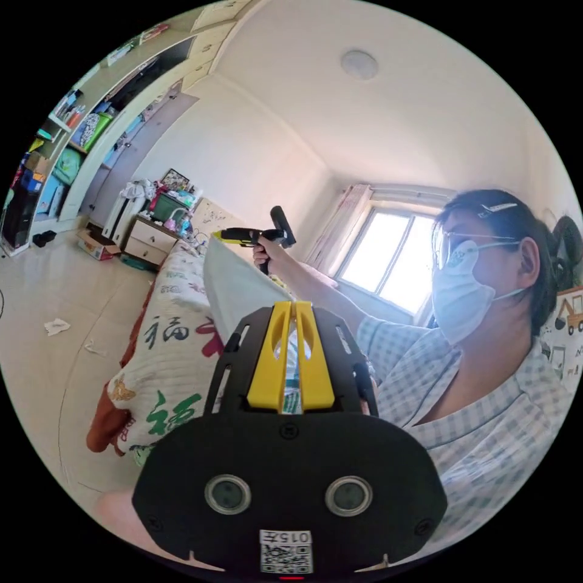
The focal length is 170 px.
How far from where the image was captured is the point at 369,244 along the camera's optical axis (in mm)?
2499

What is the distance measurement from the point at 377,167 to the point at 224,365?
10.309ft

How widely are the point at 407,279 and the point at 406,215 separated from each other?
3.684 feet

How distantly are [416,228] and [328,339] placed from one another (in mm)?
2811

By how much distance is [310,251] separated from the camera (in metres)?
2.867

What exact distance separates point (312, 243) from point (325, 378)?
119.10 inches

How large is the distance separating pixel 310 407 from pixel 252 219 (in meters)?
2.657

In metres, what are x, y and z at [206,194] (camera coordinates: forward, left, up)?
(1.816, 1.151, 1.348)

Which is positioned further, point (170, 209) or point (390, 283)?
point (390, 283)

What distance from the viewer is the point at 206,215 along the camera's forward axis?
1907 millimetres

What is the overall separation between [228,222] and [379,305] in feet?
7.487

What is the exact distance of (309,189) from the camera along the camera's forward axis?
266.3cm

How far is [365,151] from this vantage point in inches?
71.53

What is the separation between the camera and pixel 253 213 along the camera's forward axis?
231.3 cm

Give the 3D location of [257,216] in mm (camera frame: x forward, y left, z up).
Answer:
(2366, 564, 1213)

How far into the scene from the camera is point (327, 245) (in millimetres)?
2652

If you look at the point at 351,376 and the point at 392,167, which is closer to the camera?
the point at 351,376

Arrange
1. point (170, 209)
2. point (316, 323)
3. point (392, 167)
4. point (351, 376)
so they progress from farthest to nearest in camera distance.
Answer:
point (392, 167) → point (170, 209) → point (316, 323) → point (351, 376)

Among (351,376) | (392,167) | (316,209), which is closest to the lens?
(351,376)

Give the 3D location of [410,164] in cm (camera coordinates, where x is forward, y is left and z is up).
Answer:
(157.3, -161.1, 183.3)

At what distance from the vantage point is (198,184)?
170.0cm

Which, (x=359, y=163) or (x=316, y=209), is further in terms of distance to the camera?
(x=316, y=209)

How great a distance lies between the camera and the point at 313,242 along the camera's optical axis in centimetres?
291.7
